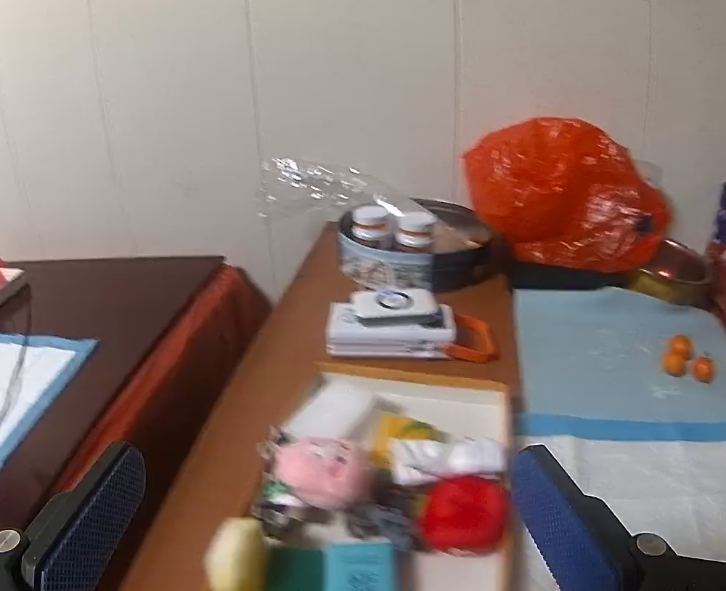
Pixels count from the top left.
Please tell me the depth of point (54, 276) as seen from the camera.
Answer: ~95.3 cm
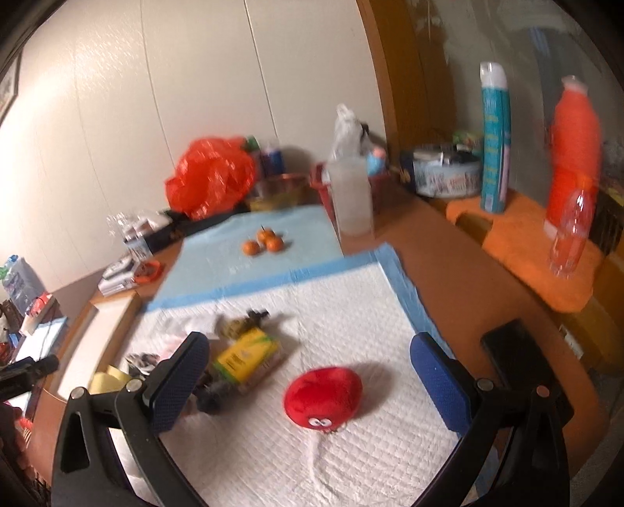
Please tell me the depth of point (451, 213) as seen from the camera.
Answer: ~47.7 cm
